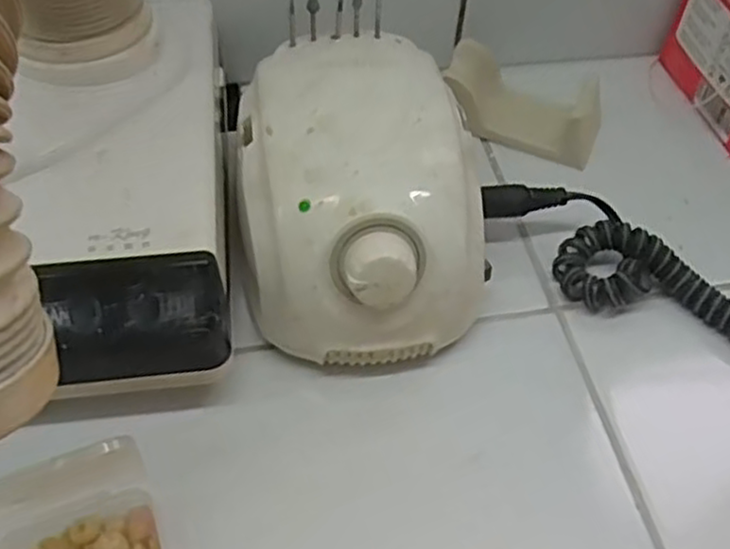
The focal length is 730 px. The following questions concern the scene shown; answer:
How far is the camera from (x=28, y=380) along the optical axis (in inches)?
7.13

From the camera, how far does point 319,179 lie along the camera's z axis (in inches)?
11.45

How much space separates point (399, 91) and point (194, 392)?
154mm

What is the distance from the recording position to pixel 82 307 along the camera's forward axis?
0.871ft

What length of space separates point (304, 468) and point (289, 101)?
0.174 m

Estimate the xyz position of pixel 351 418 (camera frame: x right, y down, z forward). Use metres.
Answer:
(-0.007, 0.069, 0.352)

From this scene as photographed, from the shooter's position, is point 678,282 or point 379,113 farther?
point 678,282

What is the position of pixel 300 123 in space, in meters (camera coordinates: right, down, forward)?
(-0.027, -0.062, 0.302)

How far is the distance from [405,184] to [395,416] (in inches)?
4.93

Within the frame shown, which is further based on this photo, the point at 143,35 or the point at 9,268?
the point at 143,35

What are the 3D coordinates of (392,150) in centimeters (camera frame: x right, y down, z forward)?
(1.1, -5.0, 29.6)

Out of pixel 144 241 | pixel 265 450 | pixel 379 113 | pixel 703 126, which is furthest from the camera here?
pixel 703 126

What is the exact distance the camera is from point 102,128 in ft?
1.024

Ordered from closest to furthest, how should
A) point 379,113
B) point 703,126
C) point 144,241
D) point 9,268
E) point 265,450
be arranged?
1. point 9,268
2. point 144,241
3. point 379,113
4. point 265,450
5. point 703,126

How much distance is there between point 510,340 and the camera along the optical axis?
352 millimetres

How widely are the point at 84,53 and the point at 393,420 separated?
21.7 cm

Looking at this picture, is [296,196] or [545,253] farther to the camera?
[545,253]

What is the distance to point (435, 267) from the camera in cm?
29.5

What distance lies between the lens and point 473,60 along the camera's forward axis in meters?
0.424

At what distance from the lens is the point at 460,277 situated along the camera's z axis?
0.303 m

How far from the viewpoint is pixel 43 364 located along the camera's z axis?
0.188 meters

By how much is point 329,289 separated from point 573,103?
213 mm

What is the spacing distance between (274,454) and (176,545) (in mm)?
59
